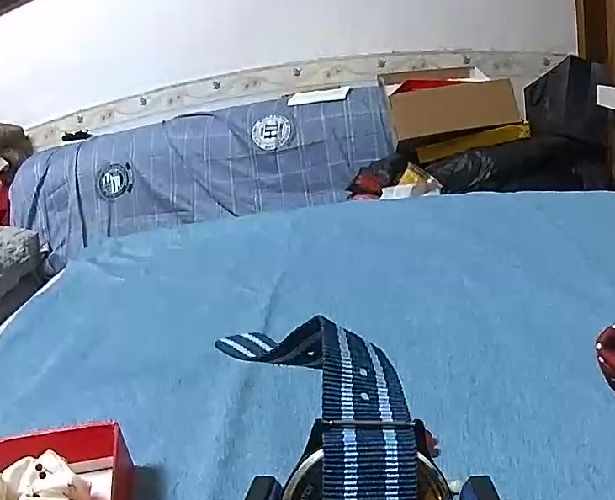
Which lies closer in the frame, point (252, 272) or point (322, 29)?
point (252, 272)

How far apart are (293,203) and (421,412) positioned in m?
1.368

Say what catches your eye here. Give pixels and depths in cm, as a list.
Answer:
- bed [546, 264]: 42.6 cm
- red-rimmed tray [122, 492]: 21.2 cm

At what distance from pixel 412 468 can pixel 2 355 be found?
430 millimetres

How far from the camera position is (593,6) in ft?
4.290

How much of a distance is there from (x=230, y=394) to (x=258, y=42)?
172.8cm

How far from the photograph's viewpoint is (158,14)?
1.790 meters

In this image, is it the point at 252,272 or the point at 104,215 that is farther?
the point at 104,215

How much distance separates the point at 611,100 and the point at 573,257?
0.946 metres

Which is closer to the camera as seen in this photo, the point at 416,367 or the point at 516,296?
the point at 416,367

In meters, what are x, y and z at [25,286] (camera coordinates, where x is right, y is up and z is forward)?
(-0.993, -0.080, 1.632)

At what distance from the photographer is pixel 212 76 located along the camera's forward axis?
1856 mm

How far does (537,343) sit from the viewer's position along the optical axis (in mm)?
313

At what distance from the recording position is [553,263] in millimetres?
428

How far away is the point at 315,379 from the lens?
31.0 centimetres

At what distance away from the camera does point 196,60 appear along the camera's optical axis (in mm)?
1842

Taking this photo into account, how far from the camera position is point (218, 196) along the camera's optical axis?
164.9 cm

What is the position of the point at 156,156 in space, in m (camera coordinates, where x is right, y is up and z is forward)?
(-0.518, 0.331, 1.712)
